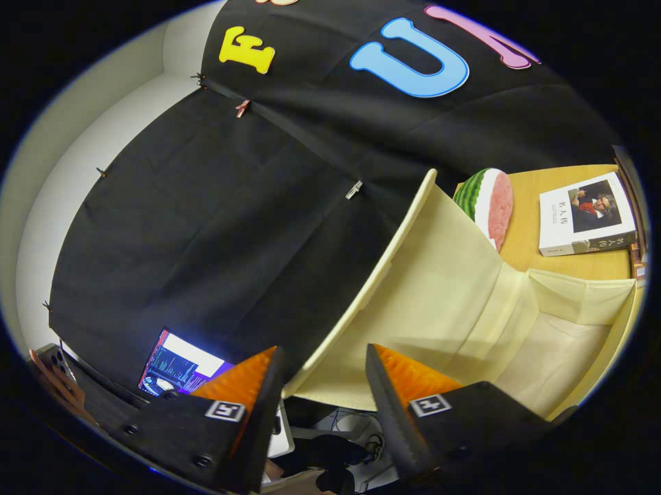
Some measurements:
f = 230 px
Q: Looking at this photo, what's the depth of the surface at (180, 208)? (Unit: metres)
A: 0.751 m
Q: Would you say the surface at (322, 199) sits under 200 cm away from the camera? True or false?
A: True
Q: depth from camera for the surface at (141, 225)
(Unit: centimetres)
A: 68.5 cm
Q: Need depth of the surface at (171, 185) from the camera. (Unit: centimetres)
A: 73.5 cm
